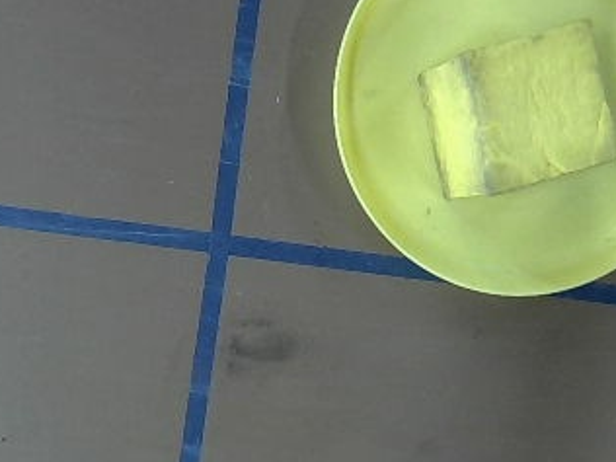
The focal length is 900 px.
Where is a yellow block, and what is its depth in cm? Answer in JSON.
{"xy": [521, 117], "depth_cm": 37.9}
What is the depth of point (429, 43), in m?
0.432
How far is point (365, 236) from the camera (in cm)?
44.3
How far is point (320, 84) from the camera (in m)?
0.434
